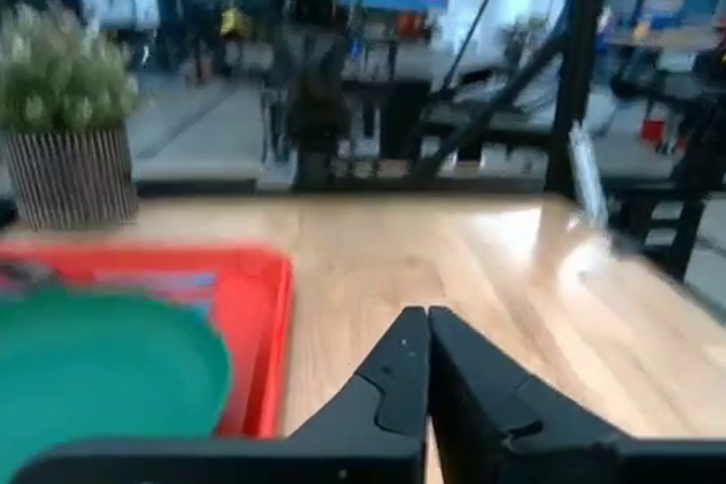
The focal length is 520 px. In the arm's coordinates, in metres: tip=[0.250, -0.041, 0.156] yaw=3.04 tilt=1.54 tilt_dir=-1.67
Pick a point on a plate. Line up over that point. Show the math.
Plate: at (5, 388)
Going straight down, the gripper lands: below the image
Offset right in the image ≈ -0.252 m
Offset up in the image ≈ 0.184 m
Image right, in the arm's axes = (cos(yaw), sin(yaw)) = (cos(3.04), sin(3.04)) = (-0.995, 0.101)
Image up, in the arm's axes = (-sin(yaw), cos(yaw)) = (-0.101, -0.995)
Move = offset right * image right + offset up * image up = -0.252 * (-0.995, 0.101) + 0.184 * (-0.101, -0.995) = (0.232, -0.209) m
Goal = tip + move = (0.250, -0.041) + (0.232, -0.209) = (0.482, -0.250) m
Distance to move = sqrt(0.232^2 + (-0.209)^2) = 0.312 m
Lined up already (within 0.02 m)? 0.312 >= 0.02, so no
